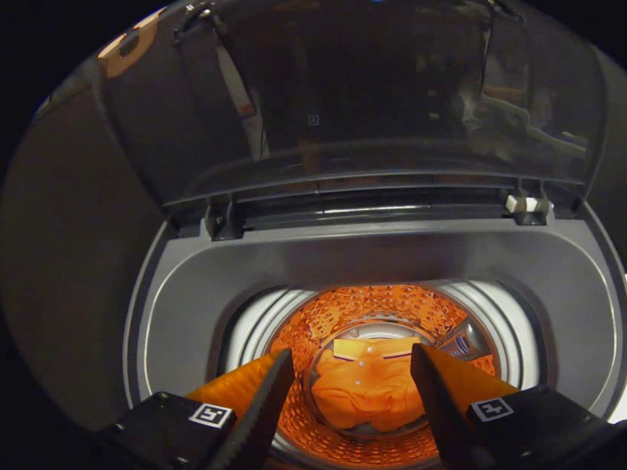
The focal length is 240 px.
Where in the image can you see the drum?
(355, 318)

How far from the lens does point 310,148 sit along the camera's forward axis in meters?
0.164

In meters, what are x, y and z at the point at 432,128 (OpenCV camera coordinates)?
(0.078, -0.087, 0.137)

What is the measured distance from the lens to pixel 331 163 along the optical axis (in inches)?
6.74

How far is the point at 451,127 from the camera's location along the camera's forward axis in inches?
5.23

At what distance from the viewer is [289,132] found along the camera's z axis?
0.156 meters

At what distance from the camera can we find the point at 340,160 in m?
0.168

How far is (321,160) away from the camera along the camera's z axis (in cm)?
17.1

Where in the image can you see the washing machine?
(382, 266)

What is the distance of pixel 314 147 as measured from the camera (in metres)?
0.163

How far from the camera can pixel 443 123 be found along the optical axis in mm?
132
